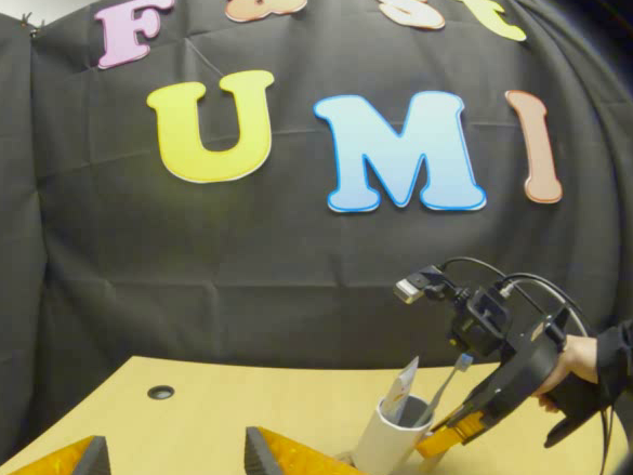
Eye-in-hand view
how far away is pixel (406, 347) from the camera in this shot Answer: The camera is 34.7 inches from pixel (406, 347).
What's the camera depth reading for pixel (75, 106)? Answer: Close to 33.5 inches.
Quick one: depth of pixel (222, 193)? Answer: Approximately 34.3 inches.
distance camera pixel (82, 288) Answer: I'd say 34.1 inches.
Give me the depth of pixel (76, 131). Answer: It's about 33.5 inches away.
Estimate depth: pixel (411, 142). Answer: About 33.8 inches.
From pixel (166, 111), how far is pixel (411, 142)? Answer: Best guess: 26.3 inches.
